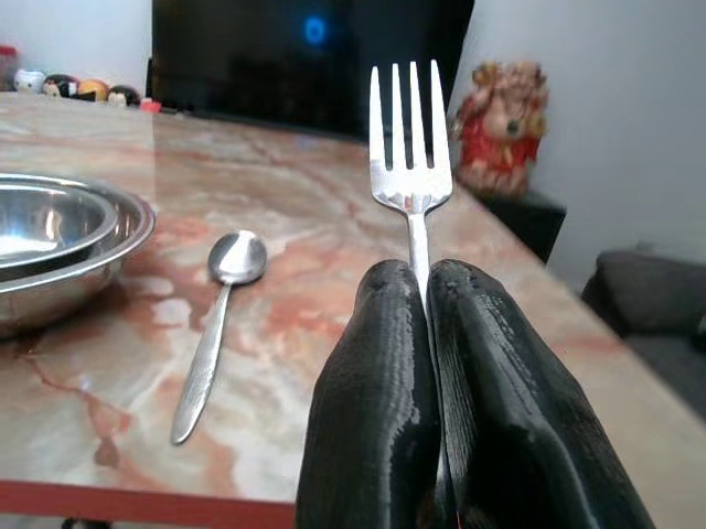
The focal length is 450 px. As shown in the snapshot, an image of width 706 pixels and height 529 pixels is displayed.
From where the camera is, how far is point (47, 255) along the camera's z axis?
0.216 meters

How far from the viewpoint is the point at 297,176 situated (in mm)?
617

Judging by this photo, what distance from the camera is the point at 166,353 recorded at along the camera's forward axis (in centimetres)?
23.2

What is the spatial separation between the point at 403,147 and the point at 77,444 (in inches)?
6.62

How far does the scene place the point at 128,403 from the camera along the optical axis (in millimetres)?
196

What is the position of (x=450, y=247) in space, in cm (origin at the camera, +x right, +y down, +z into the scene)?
(10.2, -1.3, 46.2)

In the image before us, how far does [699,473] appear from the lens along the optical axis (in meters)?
0.225

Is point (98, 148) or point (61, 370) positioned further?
point (98, 148)

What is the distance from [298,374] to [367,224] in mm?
270

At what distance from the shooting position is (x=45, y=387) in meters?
0.197

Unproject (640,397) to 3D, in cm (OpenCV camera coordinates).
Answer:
(18.2, 8.7, 27.8)

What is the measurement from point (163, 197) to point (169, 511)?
34.4cm

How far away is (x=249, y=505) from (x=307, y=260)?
0.221 meters

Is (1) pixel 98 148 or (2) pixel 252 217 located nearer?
(2) pixel 252 217

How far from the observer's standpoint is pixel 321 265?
1.180ft

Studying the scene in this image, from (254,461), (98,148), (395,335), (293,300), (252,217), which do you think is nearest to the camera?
(395,335)

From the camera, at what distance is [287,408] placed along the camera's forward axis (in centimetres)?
20.9

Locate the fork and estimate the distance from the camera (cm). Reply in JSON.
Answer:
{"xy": [412, 181], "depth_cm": 13.0}
